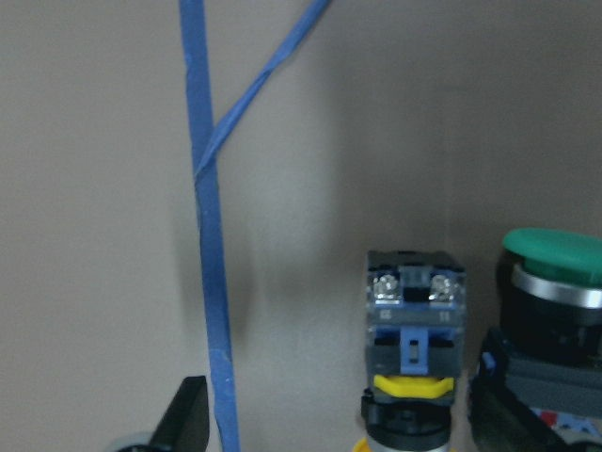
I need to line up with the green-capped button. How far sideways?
About 7.0 cm right.
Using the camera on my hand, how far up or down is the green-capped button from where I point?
That's 5.1 cm up, gripper frame.
